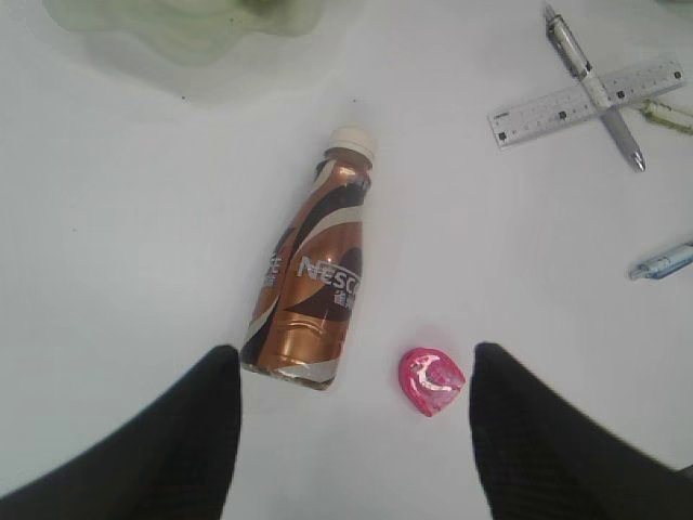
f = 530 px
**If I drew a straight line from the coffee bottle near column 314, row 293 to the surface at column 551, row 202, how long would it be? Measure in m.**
0.206

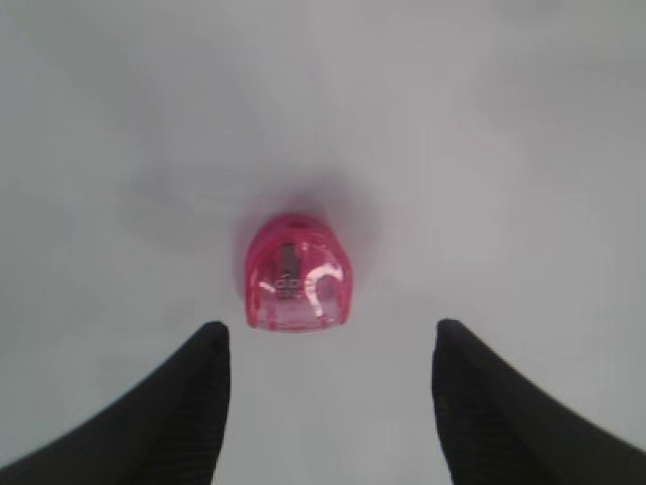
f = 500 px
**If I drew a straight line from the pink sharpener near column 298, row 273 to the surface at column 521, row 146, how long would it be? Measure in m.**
0.093

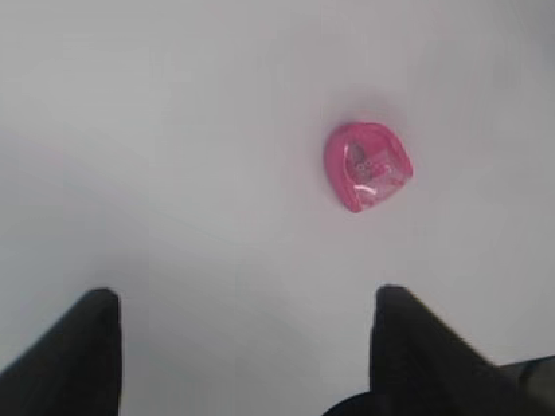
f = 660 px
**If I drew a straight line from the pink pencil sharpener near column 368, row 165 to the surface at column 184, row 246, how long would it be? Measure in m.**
0.095

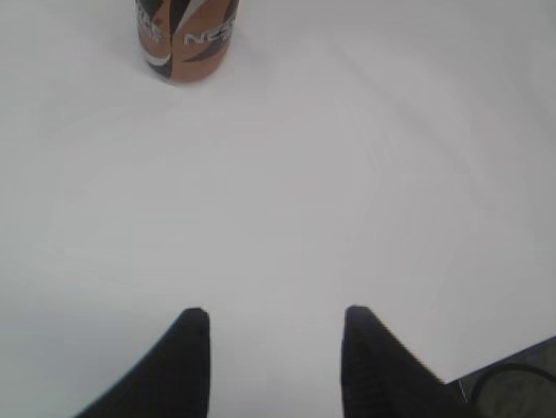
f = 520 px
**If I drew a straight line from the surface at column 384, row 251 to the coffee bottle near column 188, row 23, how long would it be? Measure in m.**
0.192

